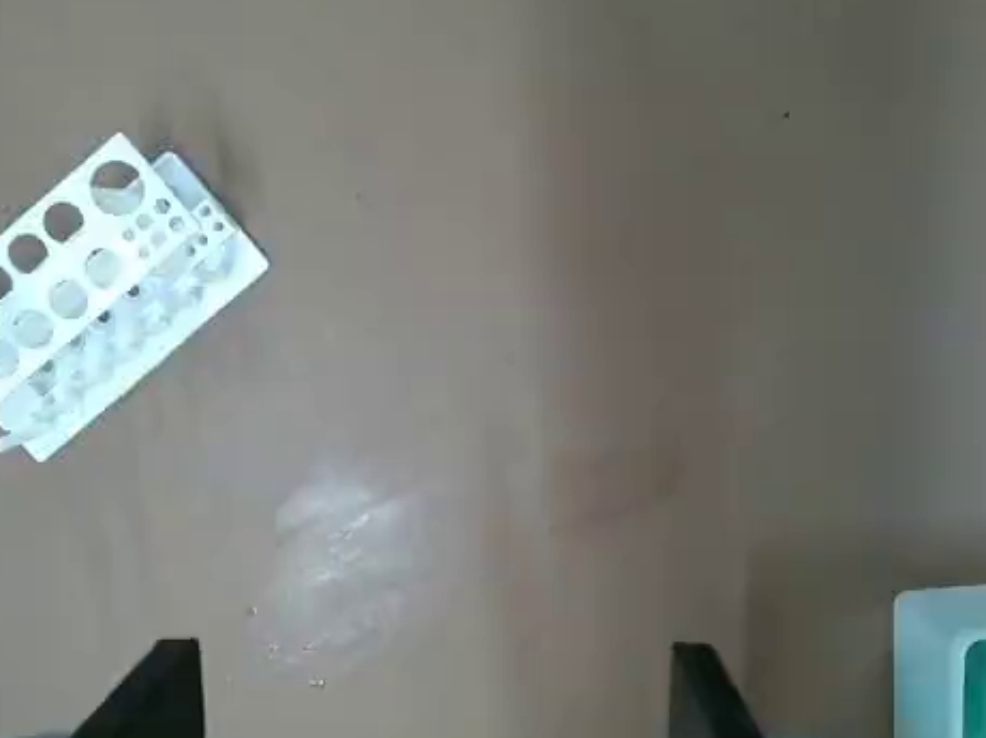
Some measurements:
> Work out whether, in its camera frame, the gripper shifts up or down to point straight at the rack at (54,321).
up
> What's the distance from my viewpoint to the rack, in mm? Just the number.
482
> By how much, and which way, is the rack off to the side of the gripper, in mm? Just the number. Count right as positive.
-249
